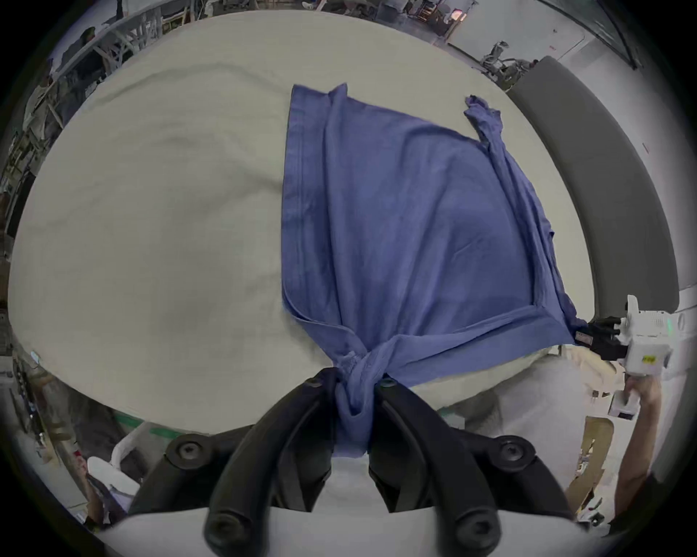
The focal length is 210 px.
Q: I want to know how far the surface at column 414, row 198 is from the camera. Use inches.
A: 8.3 in
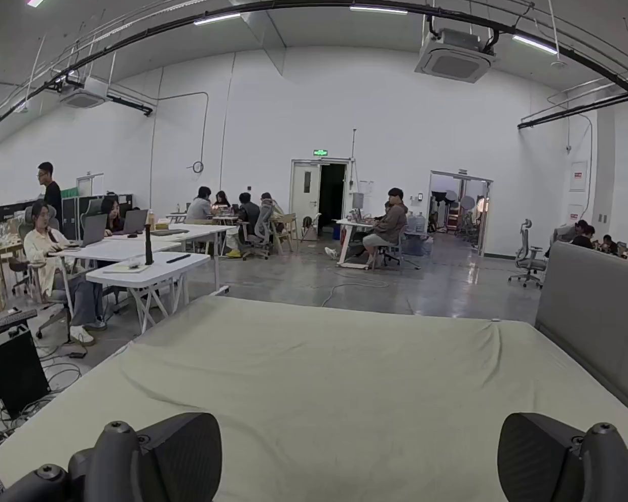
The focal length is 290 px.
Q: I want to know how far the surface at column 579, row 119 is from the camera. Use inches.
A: 198.3 in
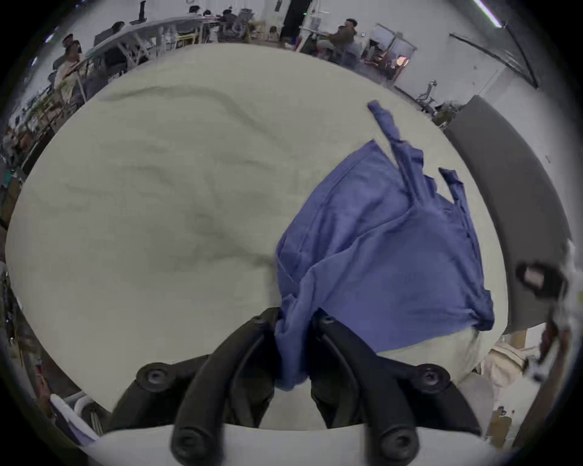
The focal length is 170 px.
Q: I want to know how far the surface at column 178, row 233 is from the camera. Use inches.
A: 5.6 in
